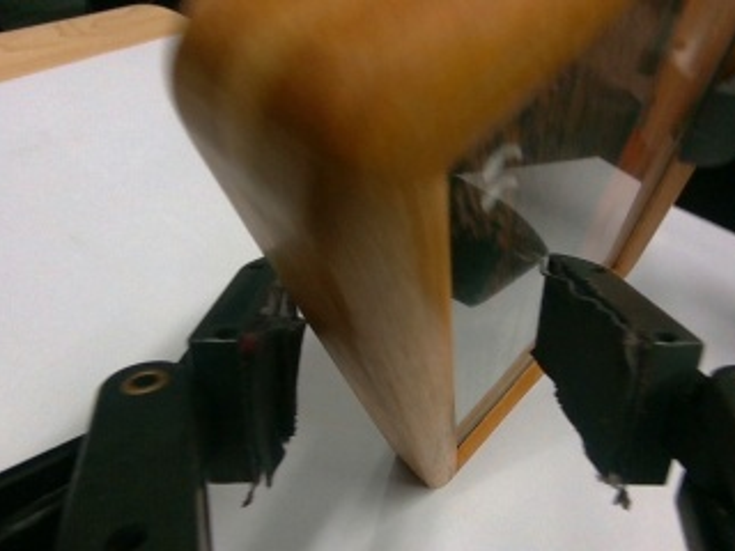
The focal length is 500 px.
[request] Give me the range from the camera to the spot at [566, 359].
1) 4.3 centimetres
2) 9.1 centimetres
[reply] 2
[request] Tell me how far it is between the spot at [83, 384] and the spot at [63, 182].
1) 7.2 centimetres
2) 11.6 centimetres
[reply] 2
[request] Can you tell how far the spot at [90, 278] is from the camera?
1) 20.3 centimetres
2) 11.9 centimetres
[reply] 1
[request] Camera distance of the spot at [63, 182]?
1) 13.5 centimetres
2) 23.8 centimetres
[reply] 2
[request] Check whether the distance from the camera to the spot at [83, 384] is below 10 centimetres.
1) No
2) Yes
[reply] 1
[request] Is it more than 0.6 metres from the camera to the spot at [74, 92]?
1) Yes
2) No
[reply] 2
